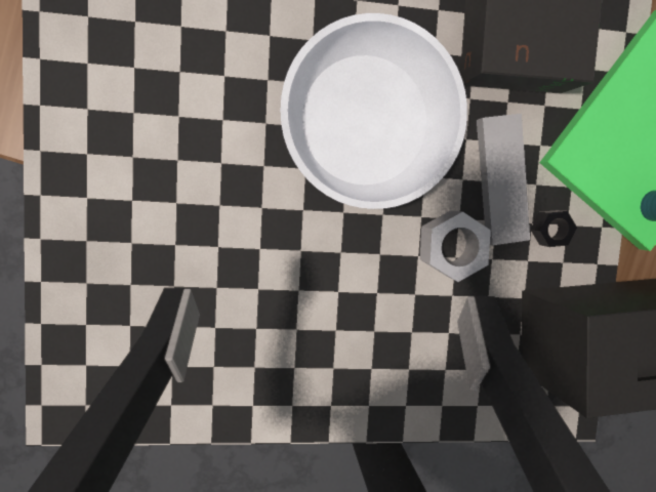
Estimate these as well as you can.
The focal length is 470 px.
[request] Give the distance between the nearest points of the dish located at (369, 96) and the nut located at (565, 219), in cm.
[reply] 7.1
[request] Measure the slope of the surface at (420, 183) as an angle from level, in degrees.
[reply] 77
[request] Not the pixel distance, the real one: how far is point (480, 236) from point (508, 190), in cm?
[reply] 3.3
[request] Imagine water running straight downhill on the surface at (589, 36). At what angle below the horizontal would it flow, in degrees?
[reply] 0
